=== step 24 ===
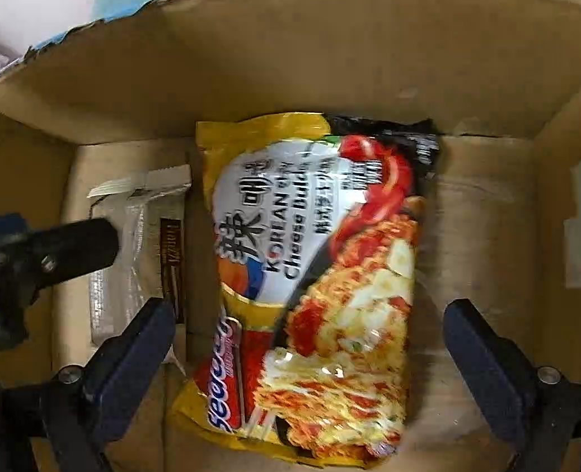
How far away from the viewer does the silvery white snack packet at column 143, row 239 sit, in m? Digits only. 0.172
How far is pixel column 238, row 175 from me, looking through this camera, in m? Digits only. 0.162
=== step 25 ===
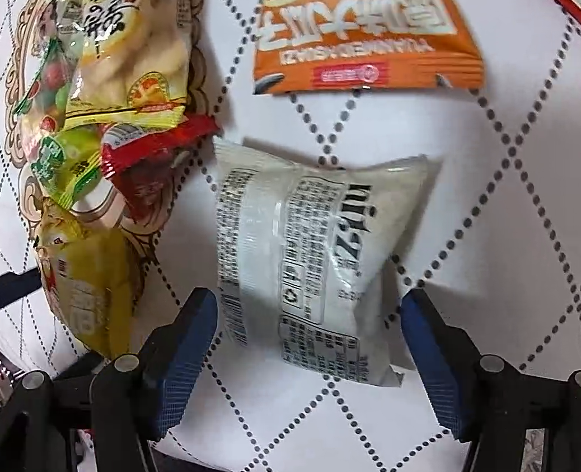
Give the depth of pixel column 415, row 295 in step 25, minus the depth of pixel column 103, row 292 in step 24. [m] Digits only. -0.064
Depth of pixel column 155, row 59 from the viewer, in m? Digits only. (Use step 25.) 0.133
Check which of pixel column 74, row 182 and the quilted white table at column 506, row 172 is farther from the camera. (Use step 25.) pixel column 74, row 182
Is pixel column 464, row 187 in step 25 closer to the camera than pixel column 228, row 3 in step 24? no
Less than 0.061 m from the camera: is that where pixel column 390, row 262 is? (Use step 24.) no
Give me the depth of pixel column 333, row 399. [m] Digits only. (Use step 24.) 0.129
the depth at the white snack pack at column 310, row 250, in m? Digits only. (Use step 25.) 0.119
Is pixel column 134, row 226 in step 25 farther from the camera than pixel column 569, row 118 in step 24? yes
